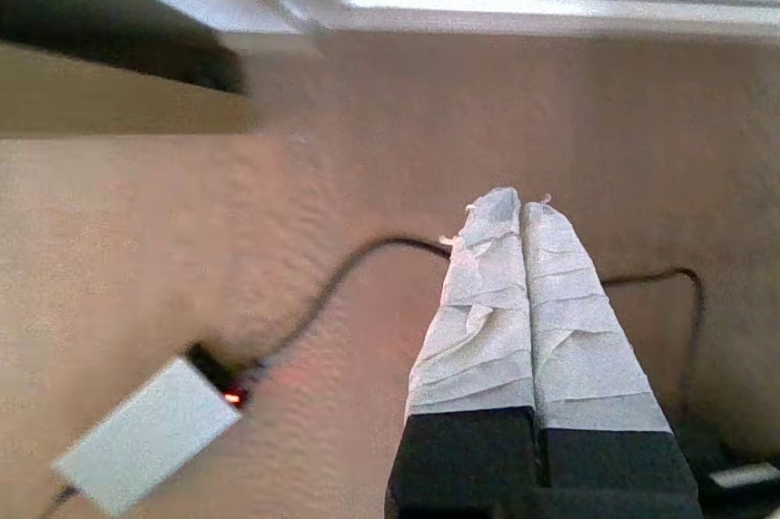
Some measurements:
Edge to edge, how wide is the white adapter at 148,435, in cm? around 10.5 cm
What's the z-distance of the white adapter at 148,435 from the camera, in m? around 0.713 m
